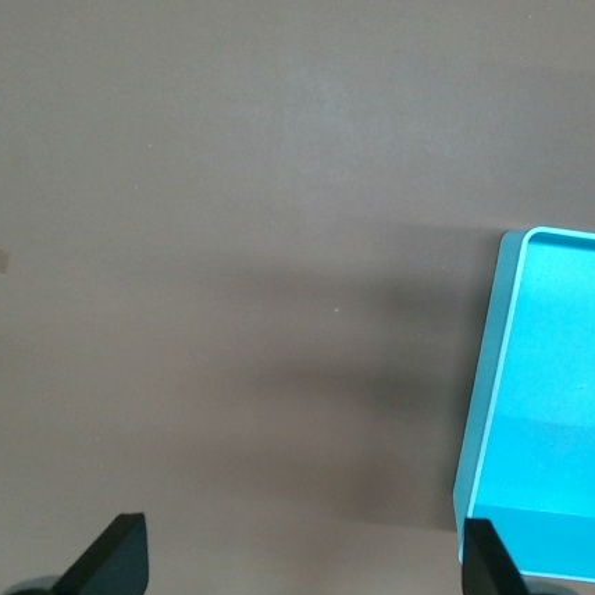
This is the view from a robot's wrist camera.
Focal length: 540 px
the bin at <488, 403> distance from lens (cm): 47.1
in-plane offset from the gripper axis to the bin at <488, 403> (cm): right by 13.9, down by 3.5
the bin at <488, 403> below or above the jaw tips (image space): above
